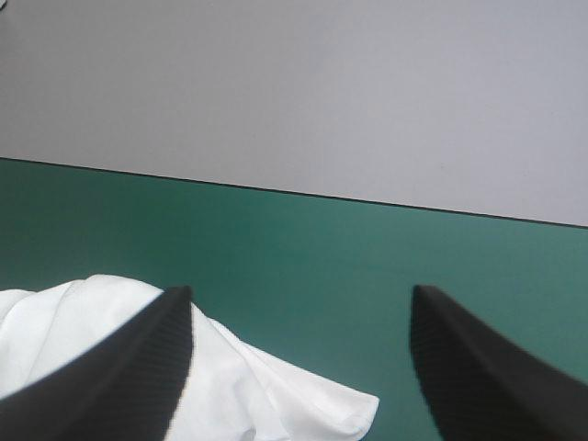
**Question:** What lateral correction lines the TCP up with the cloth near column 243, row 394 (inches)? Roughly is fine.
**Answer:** Left: 1 in

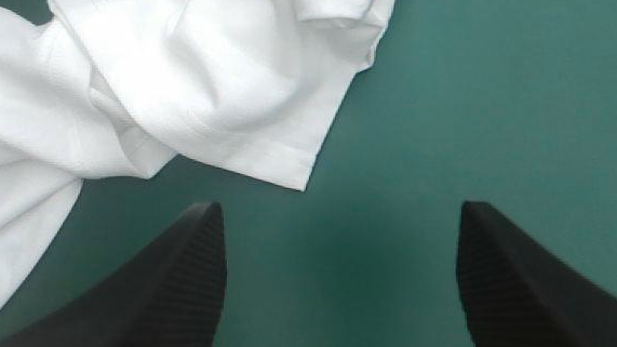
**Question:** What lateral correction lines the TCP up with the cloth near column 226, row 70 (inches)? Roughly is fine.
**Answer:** Left: 2 in

